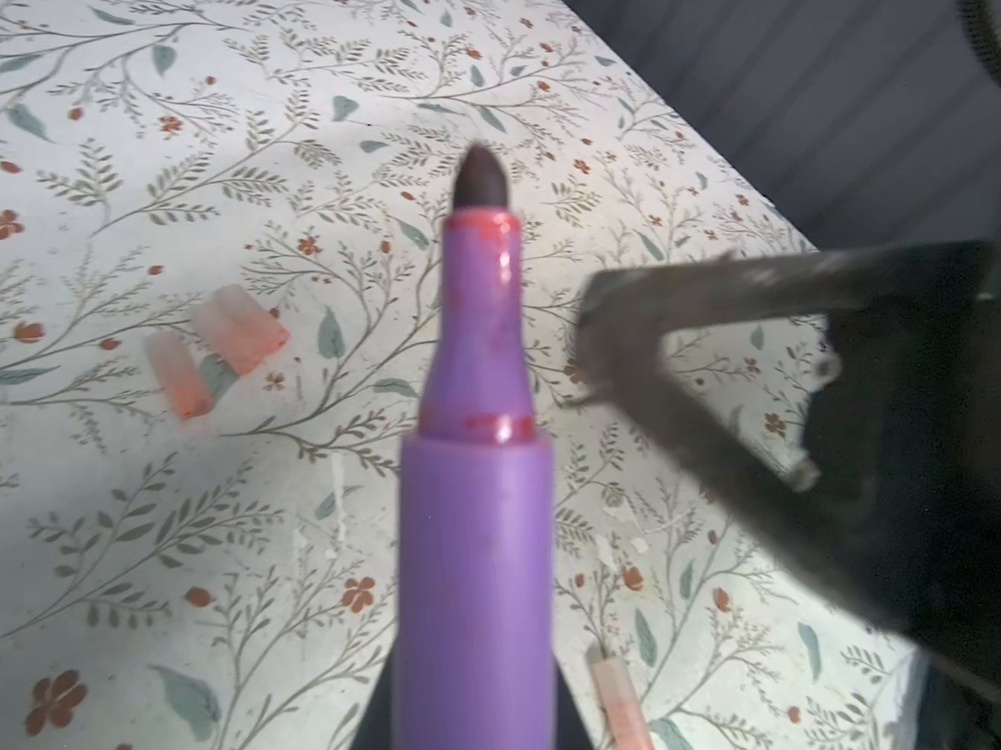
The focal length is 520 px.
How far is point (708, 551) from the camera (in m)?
0.297
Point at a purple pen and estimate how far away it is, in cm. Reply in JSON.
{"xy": [474, 642], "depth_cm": 4.2}
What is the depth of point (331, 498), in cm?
23.9
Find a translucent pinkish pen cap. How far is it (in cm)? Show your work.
Location: (233, 323)
Opposite edges: (210, 297), (265, 357)
Size in the image = sqrt((265 - 210)^2 + (357 - 297)^2) = 81 px
Real size ≈ 4.0 cm
Depth = focal length * real size / size in the image = 520 * 4.0 / 81 = 25.7 cm
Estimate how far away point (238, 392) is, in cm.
24.8
